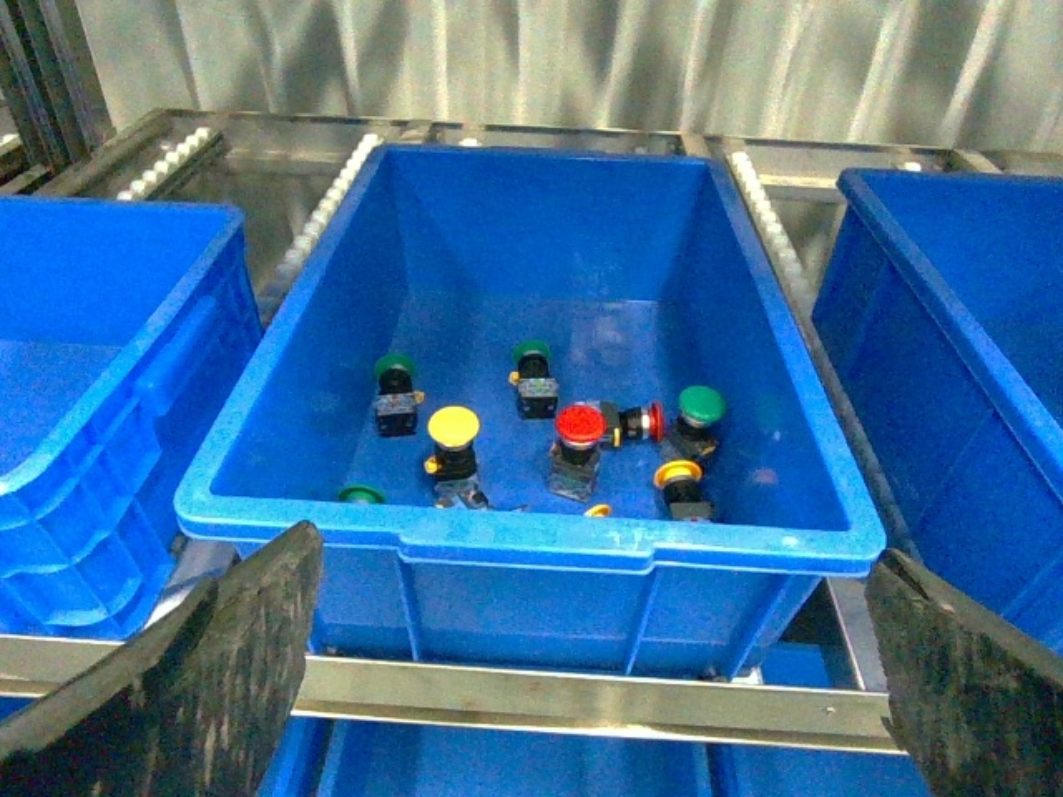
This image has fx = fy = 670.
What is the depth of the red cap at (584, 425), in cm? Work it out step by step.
Physical span ≈ 3.9 cm
Endpoints: (555, 425), (605, 425)
Apparent span = 605 − 555 = 50 px
Distance = focal length × physical span / apparent span = 670 × 3.9 / 50 = 52.3 cm
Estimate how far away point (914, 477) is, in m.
0.516
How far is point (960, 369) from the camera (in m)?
0.461
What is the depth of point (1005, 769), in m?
0.075
